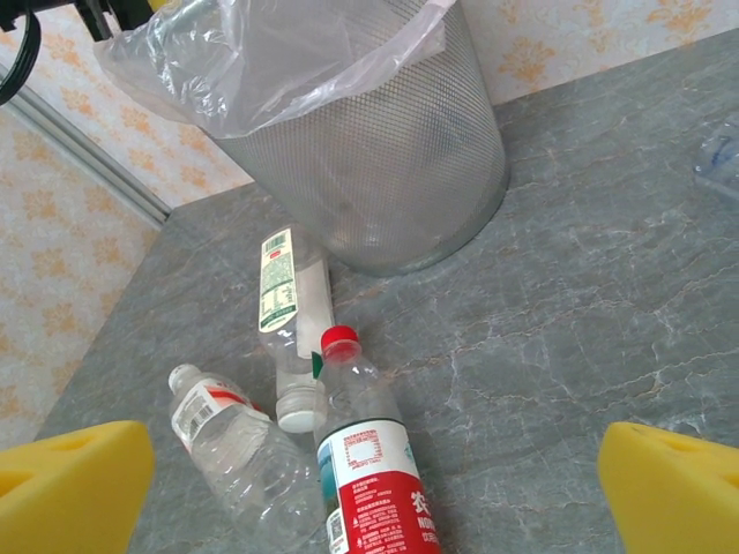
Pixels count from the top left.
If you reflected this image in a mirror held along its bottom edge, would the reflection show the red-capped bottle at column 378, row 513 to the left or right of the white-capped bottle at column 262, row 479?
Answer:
right
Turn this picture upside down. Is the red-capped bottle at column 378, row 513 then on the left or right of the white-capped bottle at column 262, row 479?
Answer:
left
